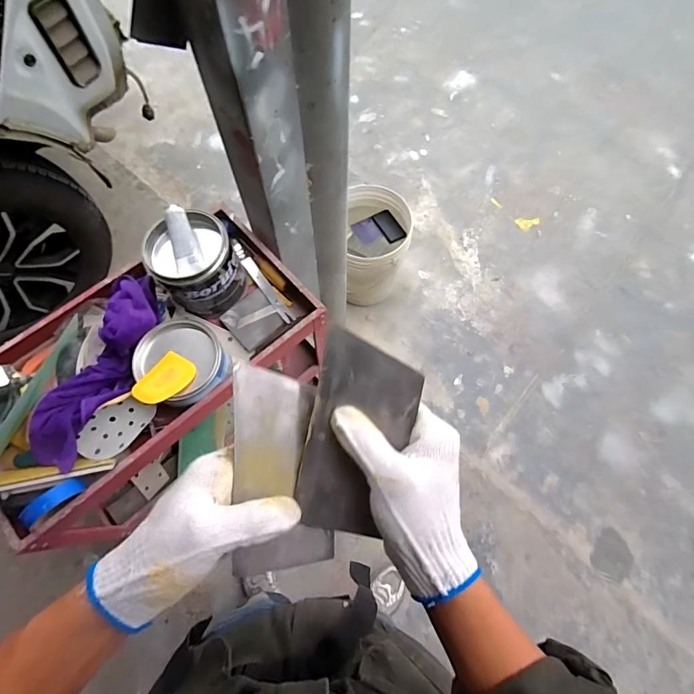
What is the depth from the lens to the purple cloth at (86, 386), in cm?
75.1
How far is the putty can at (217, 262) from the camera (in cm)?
81.6
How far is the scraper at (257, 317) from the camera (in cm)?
85.5
